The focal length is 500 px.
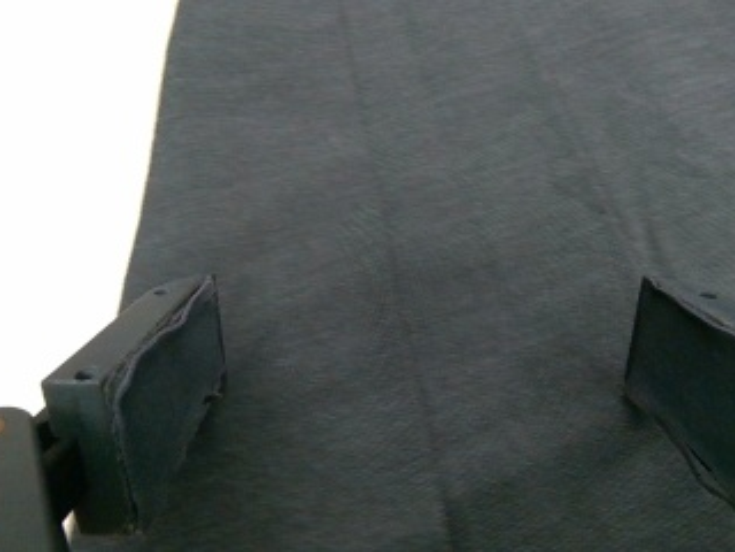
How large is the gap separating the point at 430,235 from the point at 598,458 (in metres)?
0.064

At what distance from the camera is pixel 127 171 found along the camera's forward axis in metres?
0.133

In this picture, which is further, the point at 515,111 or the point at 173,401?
the point at 515,111

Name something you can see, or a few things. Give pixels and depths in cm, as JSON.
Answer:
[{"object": "grey-black fabric", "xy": [490, 231], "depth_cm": 12.8}]

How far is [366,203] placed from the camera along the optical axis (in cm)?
13.3

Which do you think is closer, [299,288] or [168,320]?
[168,320]

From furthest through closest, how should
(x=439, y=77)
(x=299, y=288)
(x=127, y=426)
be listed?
1. (x=439, y=77)
2. (x=299, y=288)
3. (x=127, y=426)

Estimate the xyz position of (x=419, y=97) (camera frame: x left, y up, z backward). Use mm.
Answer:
(-15, 52, -145)

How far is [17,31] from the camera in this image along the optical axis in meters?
0.153

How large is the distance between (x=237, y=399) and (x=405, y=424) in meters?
0.032

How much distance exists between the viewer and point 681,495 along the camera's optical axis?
8.8 centimetres

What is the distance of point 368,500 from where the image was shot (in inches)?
3.46

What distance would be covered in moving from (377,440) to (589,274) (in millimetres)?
68

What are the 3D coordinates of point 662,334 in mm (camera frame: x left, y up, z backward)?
(-50, -10, -83)

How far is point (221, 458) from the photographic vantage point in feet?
0.299

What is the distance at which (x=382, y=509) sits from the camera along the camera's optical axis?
0.090 m

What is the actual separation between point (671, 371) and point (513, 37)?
0.383 ft

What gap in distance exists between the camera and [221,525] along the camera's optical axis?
86mm
